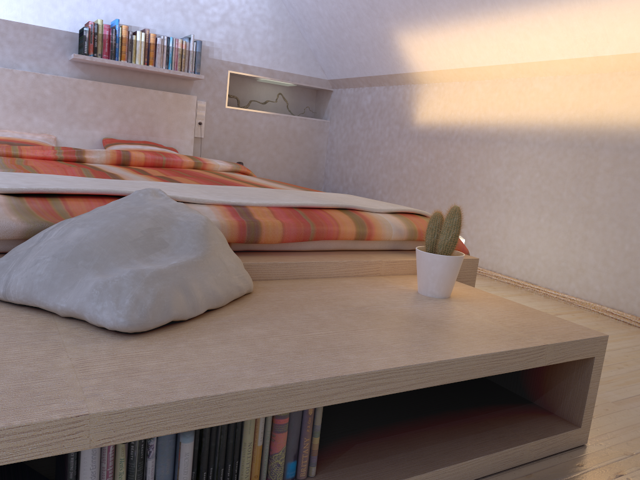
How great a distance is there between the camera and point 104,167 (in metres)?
2.68

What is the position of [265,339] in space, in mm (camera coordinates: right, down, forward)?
(-111, 201, 1127)

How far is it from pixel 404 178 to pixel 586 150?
148 centimetres

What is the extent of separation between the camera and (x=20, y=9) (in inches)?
146

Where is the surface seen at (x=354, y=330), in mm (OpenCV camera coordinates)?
(78, 203, 1239)

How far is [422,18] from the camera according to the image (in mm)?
3574

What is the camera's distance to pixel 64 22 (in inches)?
152

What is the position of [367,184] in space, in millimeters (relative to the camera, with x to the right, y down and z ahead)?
(398, -466, 4619)

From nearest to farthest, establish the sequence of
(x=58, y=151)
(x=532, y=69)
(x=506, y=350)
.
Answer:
(x=506, y=350), (x=58, y=151), (x=532, y=69)

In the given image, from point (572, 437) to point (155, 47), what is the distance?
371 centimetres

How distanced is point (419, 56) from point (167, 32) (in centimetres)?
191

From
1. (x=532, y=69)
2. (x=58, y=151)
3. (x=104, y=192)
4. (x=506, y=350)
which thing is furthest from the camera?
(x=532, y=69)

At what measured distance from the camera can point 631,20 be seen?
258 cm

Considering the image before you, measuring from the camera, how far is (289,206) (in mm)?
1848

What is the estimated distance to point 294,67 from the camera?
4827 mm

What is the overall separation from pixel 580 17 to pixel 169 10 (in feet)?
9.50

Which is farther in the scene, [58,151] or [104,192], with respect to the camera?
[58,151]

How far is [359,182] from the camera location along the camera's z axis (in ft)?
15.5

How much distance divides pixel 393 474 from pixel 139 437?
56 cm

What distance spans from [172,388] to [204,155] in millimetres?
3874

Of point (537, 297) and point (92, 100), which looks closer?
point (537, 297)

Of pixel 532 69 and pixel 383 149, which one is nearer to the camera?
pixel 532 69

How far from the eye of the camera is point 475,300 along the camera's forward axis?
5.35ft
